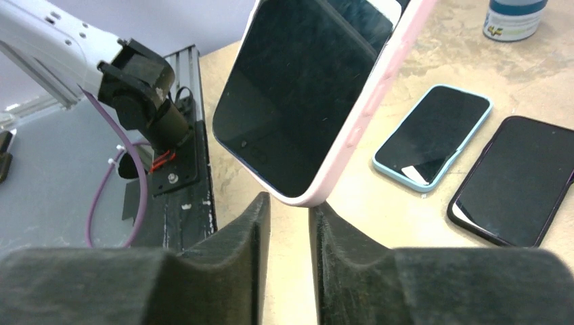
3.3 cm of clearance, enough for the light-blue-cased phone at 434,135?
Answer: No
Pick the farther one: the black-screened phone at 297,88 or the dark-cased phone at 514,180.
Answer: The dark-cased phone, it's more distant.
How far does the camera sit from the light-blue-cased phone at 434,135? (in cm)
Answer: I'd estimate 33.2 cm.
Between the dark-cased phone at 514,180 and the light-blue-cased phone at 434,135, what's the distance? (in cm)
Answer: Roughly 8.9 cm in a straight line.
